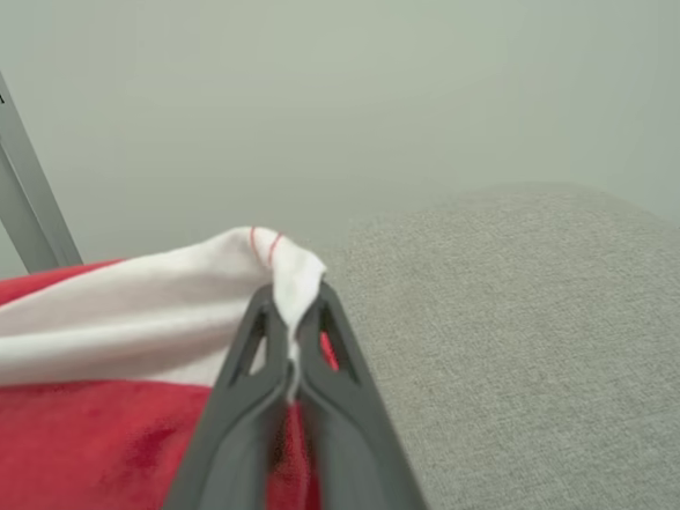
What distance separates point (562,505) from the camera? A rough figure will do.
=> 9 inches.
Please report how much more distance separates the camera from point (584,493) than from point (95,448). A rough figure will do.
=> 5 inches.
Point (132,286) vs point (431,12): is the first one farther from the camera? (yes/no)
=> No.
Tell which is farther away: point (585,241) or point (230,91).
=> Point (230,91).
How far do you reckon point (132,286) is from point (431,12)? A rough figure will do.
=> 25 inches.
Find the real distance, not the image one, between point (95,448) and point (562,505). A rough figure will do.
=> 7 inches.
Report the point-to-point distance between point (230,91) and point (584,493). A rough figure will do.
=> 22 inches.
